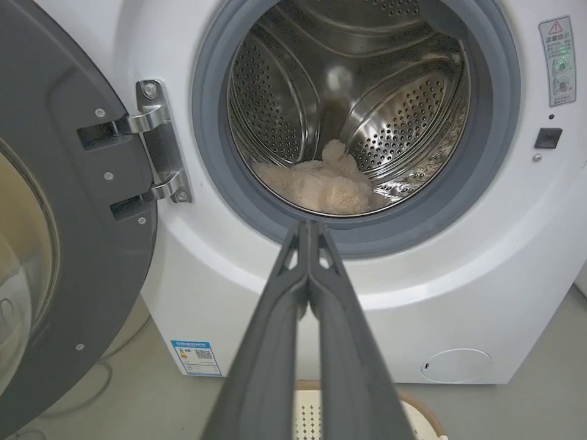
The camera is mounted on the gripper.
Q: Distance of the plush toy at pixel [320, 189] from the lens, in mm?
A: The depth is 491 millimeters.
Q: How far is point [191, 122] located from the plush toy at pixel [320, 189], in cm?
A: It comes to 23.1 centimeters.
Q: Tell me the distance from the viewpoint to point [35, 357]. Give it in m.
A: Estimated at 0.312 meters.
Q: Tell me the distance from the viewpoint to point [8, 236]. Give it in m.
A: Approximately 0.224 meters.
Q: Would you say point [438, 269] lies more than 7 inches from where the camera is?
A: yep
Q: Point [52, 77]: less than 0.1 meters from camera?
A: nope
